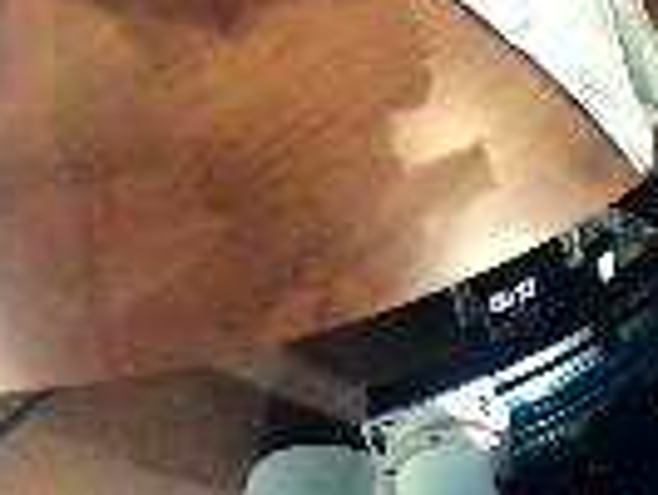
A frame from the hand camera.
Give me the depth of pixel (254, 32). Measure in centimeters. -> approximately 21.7 centimeters
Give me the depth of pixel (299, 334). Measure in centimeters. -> approximately 28.4 centimeters
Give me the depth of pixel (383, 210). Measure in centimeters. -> approximately 25.6 centimeters
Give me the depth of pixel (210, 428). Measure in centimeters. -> approximately 124.8 centimeters
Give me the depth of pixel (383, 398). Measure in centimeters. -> approximately 38.4 centimeters
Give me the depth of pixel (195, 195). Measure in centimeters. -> approximately 25.1 centimeters
